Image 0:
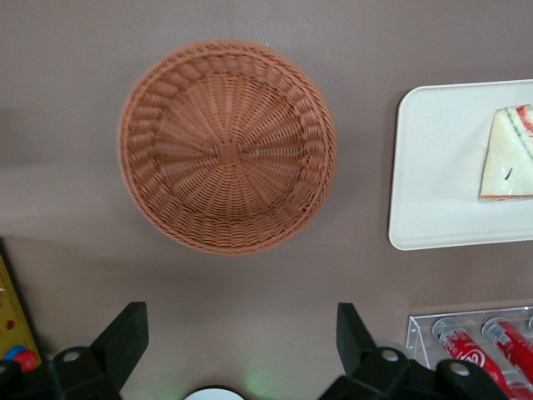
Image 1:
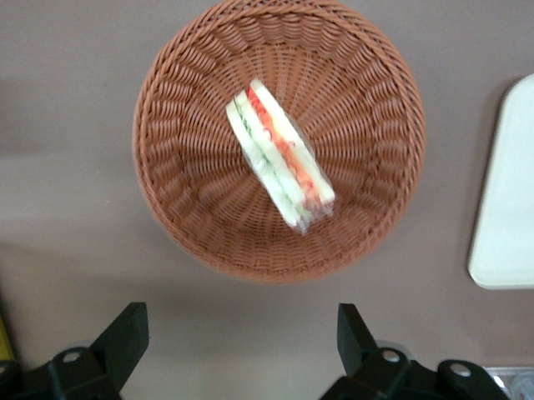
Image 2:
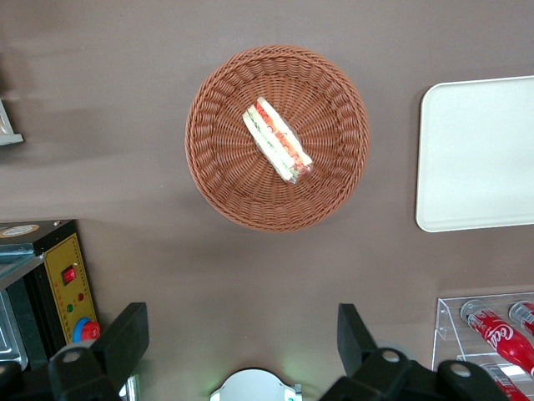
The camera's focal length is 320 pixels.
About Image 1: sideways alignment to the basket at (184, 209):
Left: 8.3 cm.
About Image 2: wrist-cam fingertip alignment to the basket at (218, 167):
Left: 7.5 cm / up: 4.9 cm.
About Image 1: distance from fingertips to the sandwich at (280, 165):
14.9 cm.
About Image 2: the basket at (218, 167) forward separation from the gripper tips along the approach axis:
41.8 cm.
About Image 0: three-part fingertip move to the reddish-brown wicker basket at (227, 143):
Left: 4.6 cm / up: 8.8 cm / forward: 32.8 cm.
